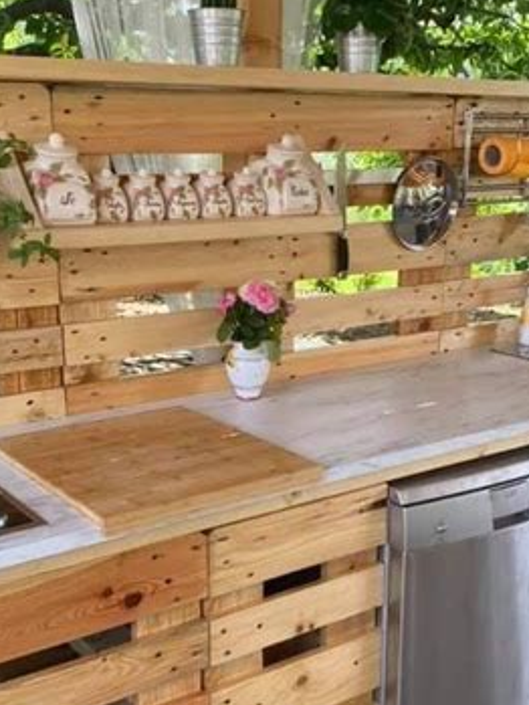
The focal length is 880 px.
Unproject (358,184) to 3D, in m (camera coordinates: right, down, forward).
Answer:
(0.25, -0.45, 2.40)

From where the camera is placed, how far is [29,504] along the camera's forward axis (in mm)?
1529

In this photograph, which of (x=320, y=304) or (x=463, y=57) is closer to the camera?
(x=320, y=304)

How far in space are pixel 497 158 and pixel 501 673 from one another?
4.50ft

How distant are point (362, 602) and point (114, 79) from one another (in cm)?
120

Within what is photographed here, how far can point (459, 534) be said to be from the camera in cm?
180

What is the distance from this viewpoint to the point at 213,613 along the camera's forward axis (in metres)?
1.59

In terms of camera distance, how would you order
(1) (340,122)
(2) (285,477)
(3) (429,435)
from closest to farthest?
(2) (285,477), (3) (429,435), (1) (340,122)

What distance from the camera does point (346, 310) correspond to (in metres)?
2.39

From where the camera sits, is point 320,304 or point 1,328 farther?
point 320,304

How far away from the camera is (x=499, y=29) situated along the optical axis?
11.3ft

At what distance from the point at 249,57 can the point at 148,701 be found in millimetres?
1460

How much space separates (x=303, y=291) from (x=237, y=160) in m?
0.62

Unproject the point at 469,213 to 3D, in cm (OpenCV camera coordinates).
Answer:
(60, -41, 264)

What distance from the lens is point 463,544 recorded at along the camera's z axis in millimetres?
1810

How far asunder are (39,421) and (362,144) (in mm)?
1101

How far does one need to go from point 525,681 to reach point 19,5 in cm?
247

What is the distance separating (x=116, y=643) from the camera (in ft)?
4.98

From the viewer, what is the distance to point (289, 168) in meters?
2.09

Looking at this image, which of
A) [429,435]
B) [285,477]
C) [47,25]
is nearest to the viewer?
[285,477]

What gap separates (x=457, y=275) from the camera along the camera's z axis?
2645mm

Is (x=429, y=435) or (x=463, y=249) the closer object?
(x=429, y=435)

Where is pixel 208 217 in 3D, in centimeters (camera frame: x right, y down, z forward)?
(-13, -30, 200)
